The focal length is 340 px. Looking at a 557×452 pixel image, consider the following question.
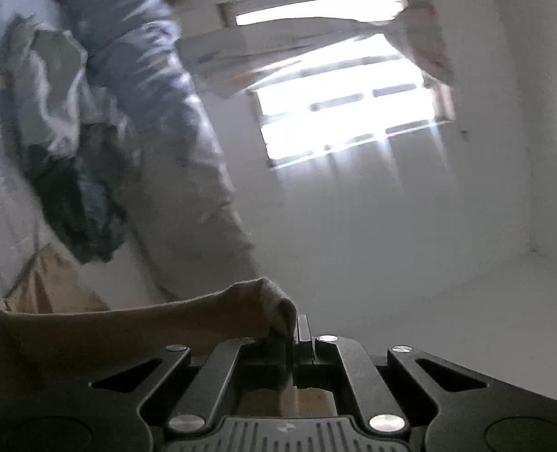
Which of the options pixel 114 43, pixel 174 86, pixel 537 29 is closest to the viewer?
pixel 114 43

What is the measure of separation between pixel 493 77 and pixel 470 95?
10.20 inches

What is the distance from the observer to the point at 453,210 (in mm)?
1873

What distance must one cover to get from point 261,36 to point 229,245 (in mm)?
981

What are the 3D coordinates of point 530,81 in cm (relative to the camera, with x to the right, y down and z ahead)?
(158.9, -95.5, 156.5)

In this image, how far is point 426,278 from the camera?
6.458 ft

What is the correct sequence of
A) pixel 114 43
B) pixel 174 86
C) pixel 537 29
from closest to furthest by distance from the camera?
pixel 114 43 < pixel 174 86 < pixel 537 29

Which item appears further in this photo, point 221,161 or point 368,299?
point 368,299

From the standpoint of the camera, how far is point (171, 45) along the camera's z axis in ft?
3.054

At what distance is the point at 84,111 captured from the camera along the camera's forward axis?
2.094 ft

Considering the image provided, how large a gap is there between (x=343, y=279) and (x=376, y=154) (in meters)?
0.713

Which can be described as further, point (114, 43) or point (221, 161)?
point (221, 161)

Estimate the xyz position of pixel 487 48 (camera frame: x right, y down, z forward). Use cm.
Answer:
(127.6, -112.7, 159.8)

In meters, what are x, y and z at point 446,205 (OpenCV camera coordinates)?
(1.002, -0.132, 1.857)

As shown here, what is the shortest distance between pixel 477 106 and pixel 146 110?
1.815m

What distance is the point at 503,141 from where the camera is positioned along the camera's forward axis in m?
1.786

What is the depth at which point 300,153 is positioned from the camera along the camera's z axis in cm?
174.5

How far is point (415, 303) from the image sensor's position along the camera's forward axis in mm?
2005

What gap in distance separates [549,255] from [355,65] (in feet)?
6.310

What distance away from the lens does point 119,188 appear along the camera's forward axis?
770 millimetres

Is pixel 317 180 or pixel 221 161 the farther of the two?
pixel 317 180

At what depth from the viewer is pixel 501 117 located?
68.38 inches

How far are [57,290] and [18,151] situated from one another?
234 mm
